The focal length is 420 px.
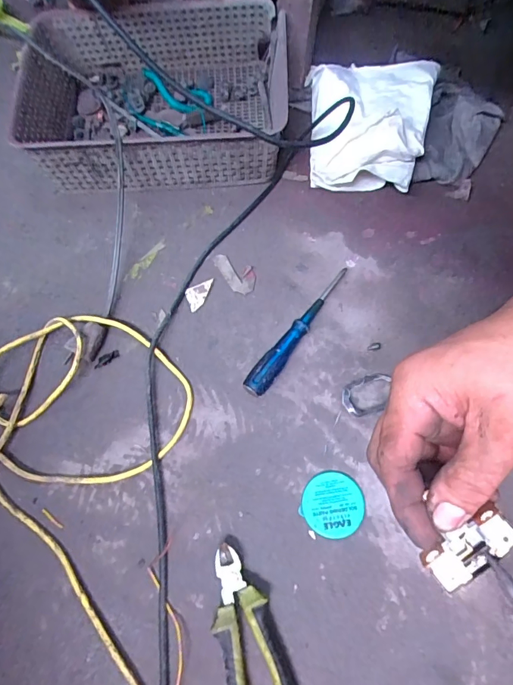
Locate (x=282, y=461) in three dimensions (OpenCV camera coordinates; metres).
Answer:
(0.028, 0.130, 0.462)

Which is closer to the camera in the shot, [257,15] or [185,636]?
[185,636]

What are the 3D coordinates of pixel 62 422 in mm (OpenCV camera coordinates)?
(-222, 91, 490)

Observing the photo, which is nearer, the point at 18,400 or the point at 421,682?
the point at 421,682

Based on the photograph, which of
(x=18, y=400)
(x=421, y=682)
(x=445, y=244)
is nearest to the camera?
(x=421, y=682)

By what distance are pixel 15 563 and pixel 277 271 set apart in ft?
1.41

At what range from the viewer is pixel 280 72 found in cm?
55.7

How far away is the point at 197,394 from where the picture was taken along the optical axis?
494 millimetres

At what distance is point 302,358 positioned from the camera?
0.50 metres

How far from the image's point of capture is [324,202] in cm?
58.6

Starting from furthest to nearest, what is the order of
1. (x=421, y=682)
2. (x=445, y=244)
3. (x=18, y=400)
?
1. (x=445, y=244)
2. (x=18, y=400)
3. (x=421, y=682)

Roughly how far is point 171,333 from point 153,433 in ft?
0.40

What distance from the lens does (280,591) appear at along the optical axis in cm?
41.9

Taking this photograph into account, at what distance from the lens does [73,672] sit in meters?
0.40

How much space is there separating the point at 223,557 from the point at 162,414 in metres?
0.16

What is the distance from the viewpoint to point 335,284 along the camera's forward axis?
52.8cm

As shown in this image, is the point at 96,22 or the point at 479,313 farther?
the point at 96,22

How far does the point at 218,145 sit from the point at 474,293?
1.199ft

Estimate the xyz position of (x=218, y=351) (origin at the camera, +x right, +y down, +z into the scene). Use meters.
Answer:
(-0.046, 0.010, 0.511)

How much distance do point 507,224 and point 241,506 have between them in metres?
0.50

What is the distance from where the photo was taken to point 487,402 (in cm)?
18.8

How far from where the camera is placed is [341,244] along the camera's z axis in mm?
555

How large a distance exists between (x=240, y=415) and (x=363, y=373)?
15.1 centimetres
